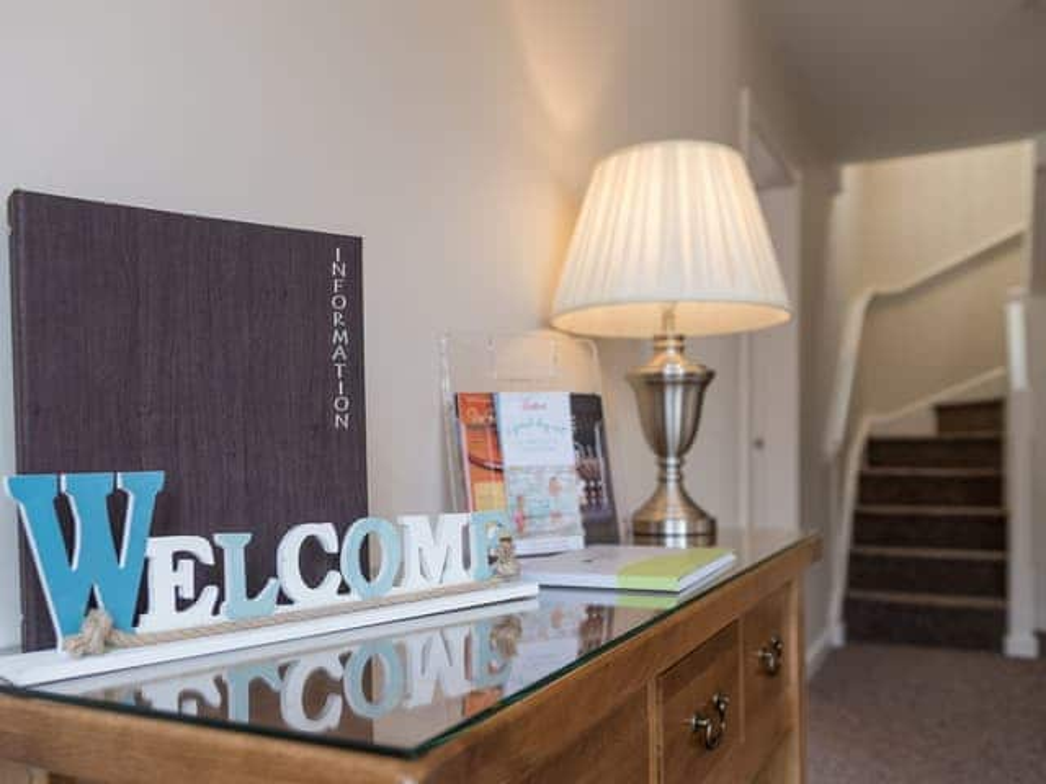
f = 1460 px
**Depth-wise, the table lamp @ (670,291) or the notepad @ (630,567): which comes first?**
The notepad is nearer.

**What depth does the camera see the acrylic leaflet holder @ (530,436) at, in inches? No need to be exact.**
Roughly 67in.

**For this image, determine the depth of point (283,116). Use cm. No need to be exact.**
It's 146cm away.

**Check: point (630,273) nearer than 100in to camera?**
Yes

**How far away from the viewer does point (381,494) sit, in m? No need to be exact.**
I'd say 1.57m.

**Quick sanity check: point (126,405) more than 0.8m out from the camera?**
Yes

